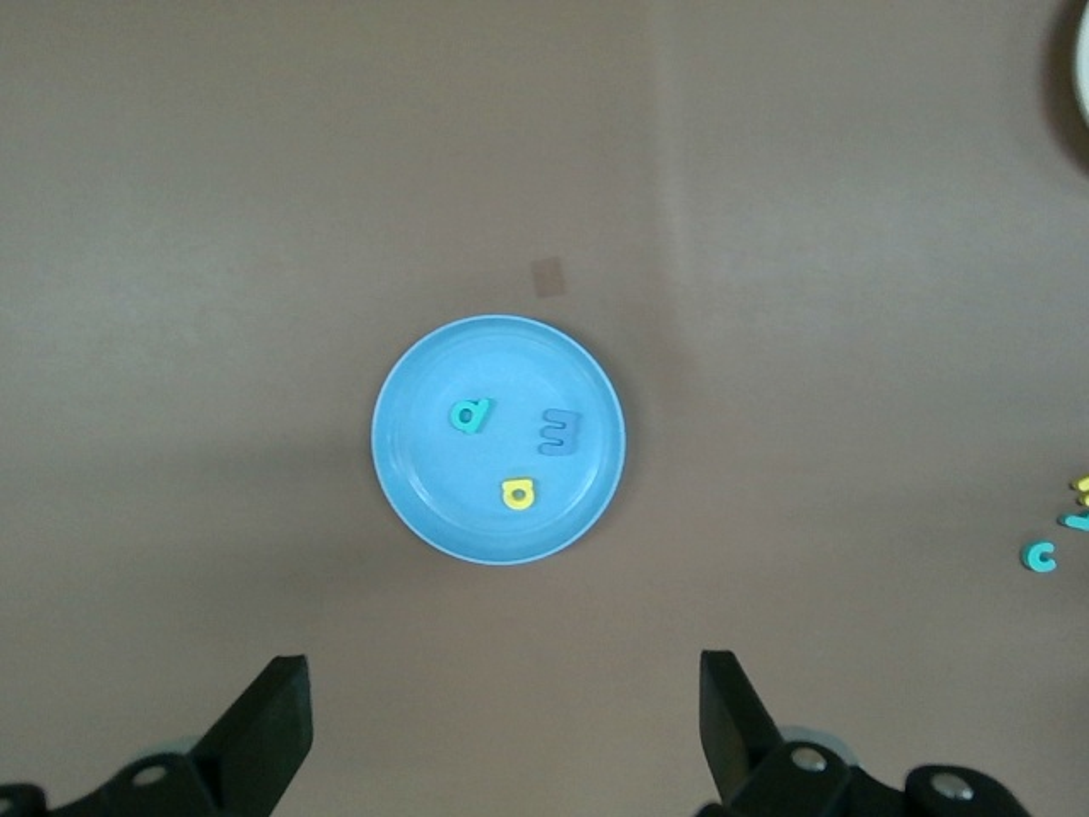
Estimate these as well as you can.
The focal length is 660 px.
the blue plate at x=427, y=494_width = 20 cm
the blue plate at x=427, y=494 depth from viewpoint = 54 cm
